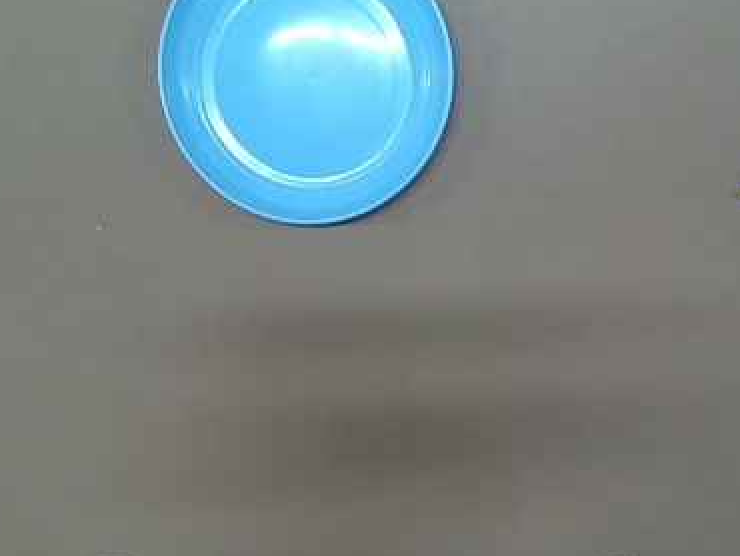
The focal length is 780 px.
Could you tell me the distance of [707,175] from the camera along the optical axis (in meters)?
0.53

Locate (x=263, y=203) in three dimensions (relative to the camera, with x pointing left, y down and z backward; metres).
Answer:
(0.074, -0.052, -0.547)

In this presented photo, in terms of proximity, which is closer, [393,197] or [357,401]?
[393,197]

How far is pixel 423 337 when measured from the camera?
0.57 meters

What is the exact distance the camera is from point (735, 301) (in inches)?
21.47

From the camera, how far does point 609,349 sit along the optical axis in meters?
0.56

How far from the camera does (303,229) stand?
0.56 m

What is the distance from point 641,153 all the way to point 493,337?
16.8 cm

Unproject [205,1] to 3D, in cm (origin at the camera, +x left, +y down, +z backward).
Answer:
(11.0, -18.5, -52.8)

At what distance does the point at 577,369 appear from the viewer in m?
0.56

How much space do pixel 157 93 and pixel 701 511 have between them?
0.51m

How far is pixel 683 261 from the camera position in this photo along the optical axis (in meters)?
0.54

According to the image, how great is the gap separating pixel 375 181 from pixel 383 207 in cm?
2.4

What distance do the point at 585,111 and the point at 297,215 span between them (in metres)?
0.21

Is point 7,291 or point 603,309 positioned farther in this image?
point 7,291

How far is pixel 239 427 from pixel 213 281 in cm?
11.4

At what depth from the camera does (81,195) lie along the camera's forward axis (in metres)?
0.57

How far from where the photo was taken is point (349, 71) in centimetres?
53.4

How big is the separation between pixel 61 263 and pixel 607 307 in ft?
1.32

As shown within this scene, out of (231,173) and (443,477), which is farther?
(443,477)

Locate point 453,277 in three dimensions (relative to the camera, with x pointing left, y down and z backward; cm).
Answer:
(-6.1, -0.1, -56.1)
